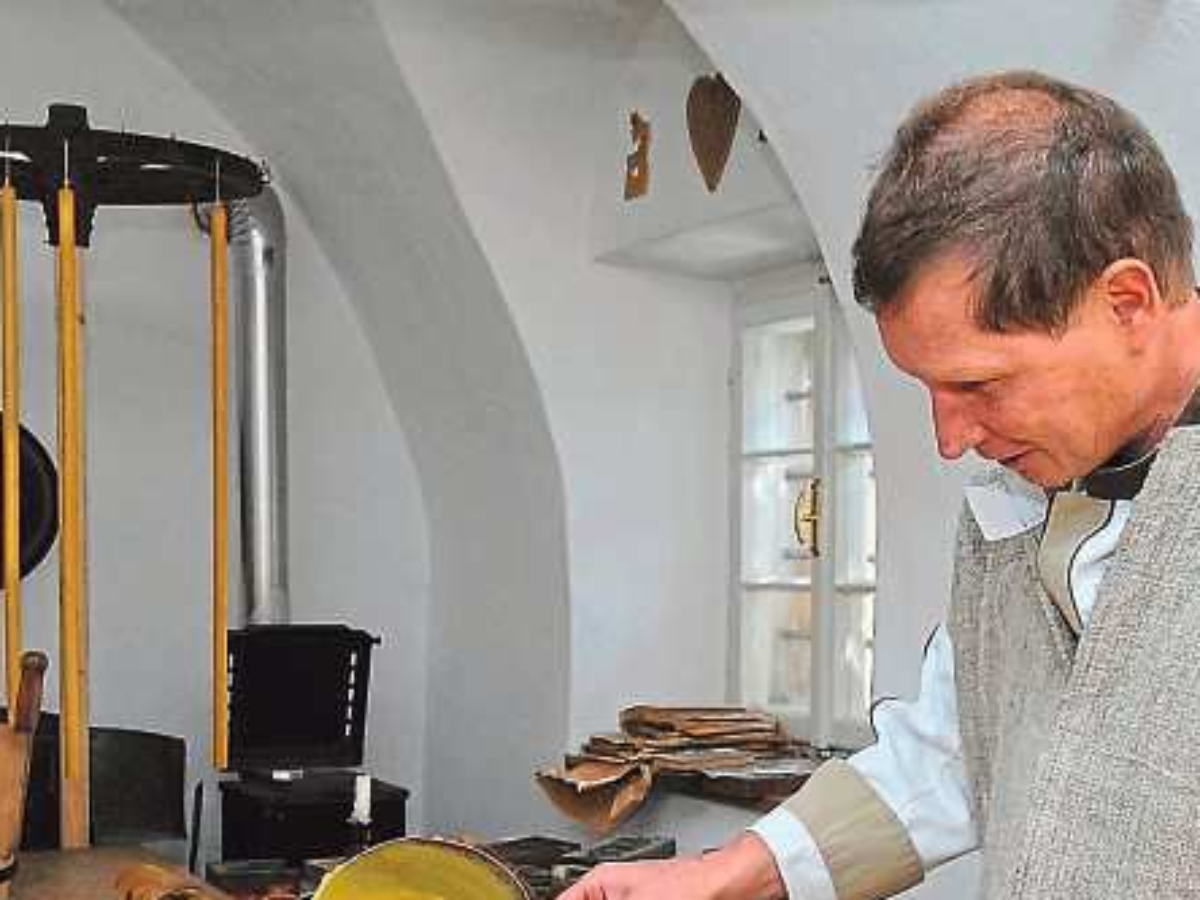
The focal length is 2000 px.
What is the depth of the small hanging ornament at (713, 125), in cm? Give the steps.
Edges: (713, 72), (713, 192)
Actual size ≈ 28.1 cm
Size in pixels = 192 - 72 = 120 px
Distance from the camera = focal length * actual size / size in pixels = 2000 * 28.1 / 120 = 468.3 cm
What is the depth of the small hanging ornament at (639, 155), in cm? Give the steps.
Edges: (639, 111), (634, 201)
Actual size ≈ 22.4 cm
Size in pixels = sqrt((639 - 634)^2 + (201 - 111)^2) = 90 px
Distance from the camera = focal length * actual size / size in pixels = 2000 * 22.4 / 90 = 497.8 cm
